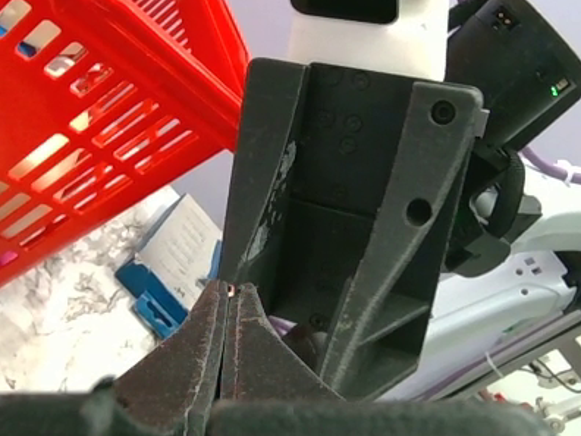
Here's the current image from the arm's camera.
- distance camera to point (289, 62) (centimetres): 19.8
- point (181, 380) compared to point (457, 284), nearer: point (181, 380)
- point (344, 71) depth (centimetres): 20.2
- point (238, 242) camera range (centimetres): 18.3
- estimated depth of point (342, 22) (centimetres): 20.8
